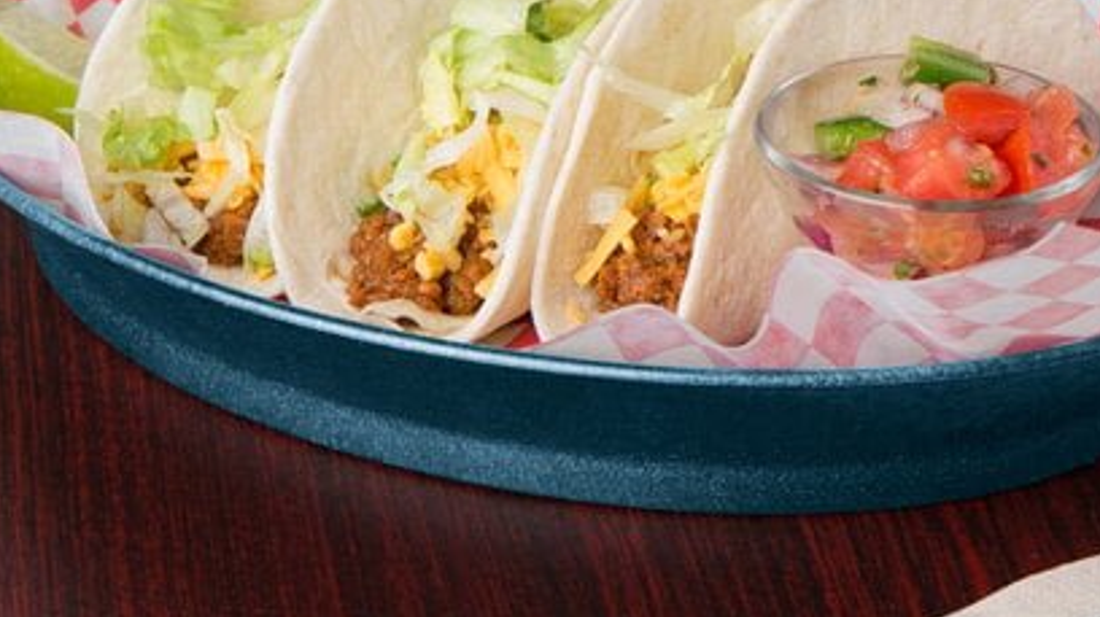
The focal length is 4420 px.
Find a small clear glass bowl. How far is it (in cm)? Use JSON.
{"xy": [904, 216], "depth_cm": 89.8}
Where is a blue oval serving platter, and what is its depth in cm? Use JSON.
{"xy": [616, 405], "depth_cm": 89.3}
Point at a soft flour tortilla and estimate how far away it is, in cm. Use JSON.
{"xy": [397, 33], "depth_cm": 97.0}
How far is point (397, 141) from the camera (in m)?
0.97
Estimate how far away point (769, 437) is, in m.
0.90
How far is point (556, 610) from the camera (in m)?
0.89
